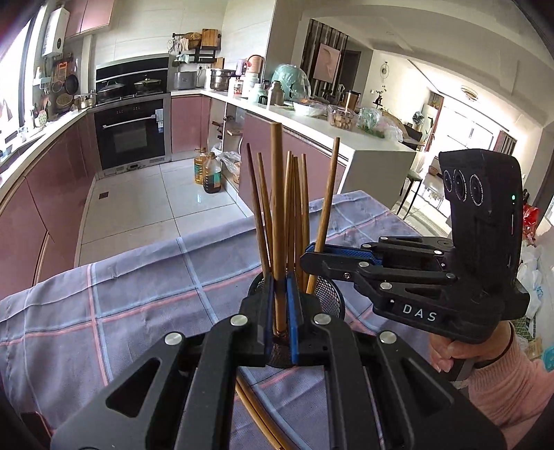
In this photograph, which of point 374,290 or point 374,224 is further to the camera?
point 374,224

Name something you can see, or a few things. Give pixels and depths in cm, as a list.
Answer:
- purple checked cloth (138, 294): 23.5 cm
- oven (133, 133): 163.0 cm

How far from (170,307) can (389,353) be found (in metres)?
0.262

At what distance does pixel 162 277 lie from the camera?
265 mm

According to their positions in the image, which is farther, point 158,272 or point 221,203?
point 221,203

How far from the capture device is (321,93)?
3196 mm

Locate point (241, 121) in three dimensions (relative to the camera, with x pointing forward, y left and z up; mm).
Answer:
(1377, 265, 729)

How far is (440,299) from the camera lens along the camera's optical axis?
3.32 inches

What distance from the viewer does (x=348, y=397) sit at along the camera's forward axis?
42 mm

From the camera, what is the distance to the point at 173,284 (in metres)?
0.264

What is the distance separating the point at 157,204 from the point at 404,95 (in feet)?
19.545

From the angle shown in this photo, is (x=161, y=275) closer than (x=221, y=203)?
Yes

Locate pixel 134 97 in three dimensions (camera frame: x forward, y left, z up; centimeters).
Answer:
(143.1, 138.9, 122.2)

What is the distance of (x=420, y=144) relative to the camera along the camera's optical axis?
71.37 inches

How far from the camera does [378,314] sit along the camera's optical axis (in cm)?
10.7

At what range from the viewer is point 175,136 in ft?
6.331

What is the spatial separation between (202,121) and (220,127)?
0.464 meters
